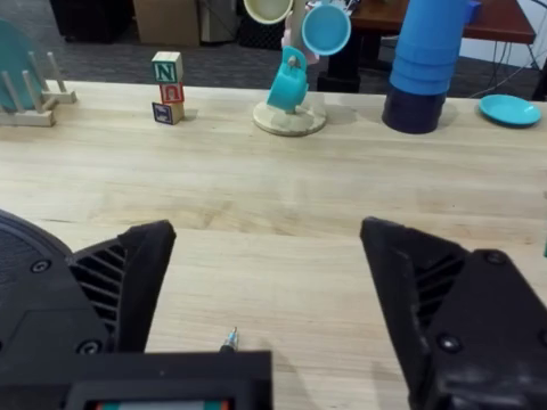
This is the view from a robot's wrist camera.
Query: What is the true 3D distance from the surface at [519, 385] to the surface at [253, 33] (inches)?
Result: Approximately 127.6 in.
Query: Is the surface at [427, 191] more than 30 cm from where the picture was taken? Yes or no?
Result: yes
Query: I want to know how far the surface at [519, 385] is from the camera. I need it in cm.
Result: Its depth is about 9.8 cm.
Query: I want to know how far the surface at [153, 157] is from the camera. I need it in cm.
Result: 49.4 cm from the camera.
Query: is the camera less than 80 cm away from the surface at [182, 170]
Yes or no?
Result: yes
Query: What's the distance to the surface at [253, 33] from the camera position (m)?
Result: Looks like 3.056 m.
